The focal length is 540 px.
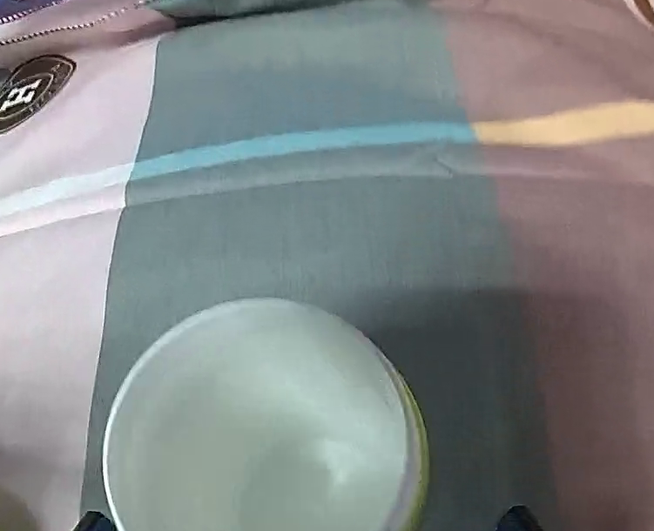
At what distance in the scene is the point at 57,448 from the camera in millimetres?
167

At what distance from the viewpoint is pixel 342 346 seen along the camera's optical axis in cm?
8.3

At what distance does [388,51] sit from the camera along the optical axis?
0.258 metres

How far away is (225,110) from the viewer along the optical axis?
253 millimetres

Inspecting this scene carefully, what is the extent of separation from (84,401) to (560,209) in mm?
198

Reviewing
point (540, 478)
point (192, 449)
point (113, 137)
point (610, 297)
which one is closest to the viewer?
point (192, 449)

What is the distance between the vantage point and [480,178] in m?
0.215

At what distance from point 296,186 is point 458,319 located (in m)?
0.087

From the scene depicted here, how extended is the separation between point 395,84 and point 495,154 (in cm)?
6.1

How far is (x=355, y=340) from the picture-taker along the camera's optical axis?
83 millimetres

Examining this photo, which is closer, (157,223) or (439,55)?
(157,223)

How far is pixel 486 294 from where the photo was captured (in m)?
0.184

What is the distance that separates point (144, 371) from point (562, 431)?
0.132 metres

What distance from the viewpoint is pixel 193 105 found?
0.260 metres

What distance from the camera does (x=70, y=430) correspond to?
170 mm

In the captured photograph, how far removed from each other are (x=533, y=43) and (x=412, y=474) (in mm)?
246

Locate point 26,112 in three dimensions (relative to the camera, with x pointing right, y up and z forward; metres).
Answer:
(-0.185, 0.106, 0.293)

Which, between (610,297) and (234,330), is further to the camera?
(610,297)

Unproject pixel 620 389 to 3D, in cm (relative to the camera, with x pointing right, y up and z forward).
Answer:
(10.1, -3.8, 16.0)

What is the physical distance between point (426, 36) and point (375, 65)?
3.5cm

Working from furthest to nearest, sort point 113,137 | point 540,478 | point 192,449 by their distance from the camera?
1. point 113,137
2. point 540,478
3. point 192,449

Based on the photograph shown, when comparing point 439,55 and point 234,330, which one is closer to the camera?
point 234,330

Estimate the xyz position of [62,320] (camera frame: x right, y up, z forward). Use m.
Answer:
(-0.107, -0.019, 0.198)
